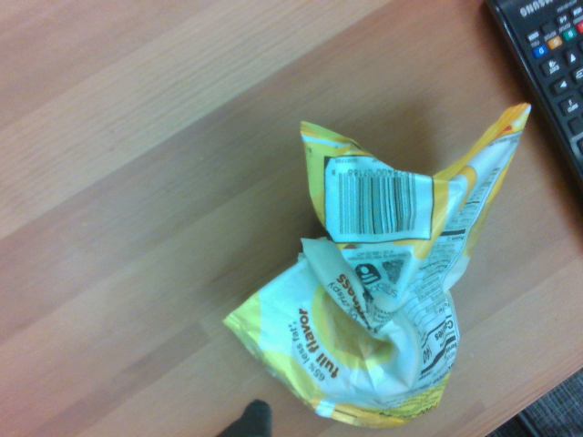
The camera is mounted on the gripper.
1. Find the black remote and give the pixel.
(546, 63)
